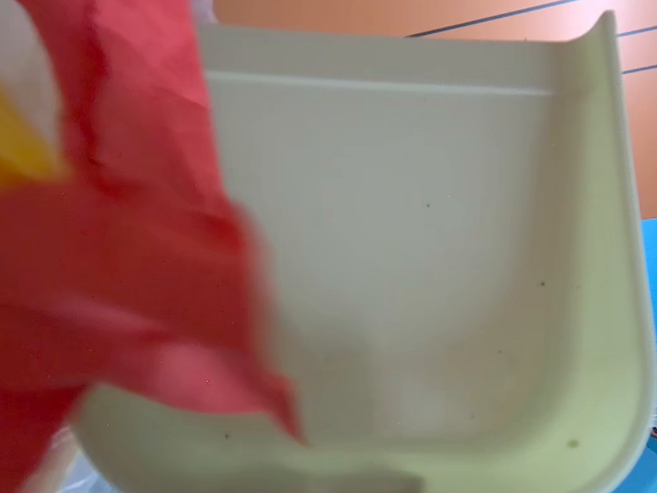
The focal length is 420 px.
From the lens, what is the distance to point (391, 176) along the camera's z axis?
0.111m

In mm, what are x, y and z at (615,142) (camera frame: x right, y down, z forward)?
(71, -24, 100)

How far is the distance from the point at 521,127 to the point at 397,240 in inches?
1.73

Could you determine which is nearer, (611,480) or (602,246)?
(611,480)

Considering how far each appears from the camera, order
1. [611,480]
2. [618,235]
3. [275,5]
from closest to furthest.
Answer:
[611,480]
[618,235]
[275,5]

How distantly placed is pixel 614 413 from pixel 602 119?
0.068m

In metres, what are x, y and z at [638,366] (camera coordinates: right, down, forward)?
(0.065, 0.024, 0.082)

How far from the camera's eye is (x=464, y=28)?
0.382 m

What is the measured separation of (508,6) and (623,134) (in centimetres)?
32.3

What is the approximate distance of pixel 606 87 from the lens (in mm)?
105

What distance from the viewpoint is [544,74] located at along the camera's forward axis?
4.45 inches

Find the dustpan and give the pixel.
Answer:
(433, 246)

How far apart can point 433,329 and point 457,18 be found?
1.155ft

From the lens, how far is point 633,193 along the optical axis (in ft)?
0.312

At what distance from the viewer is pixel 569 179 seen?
0.350 ft

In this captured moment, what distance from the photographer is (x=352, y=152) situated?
0.112m

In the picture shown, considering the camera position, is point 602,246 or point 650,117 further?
point 650,117

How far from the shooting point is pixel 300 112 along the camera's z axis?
0.372 feet
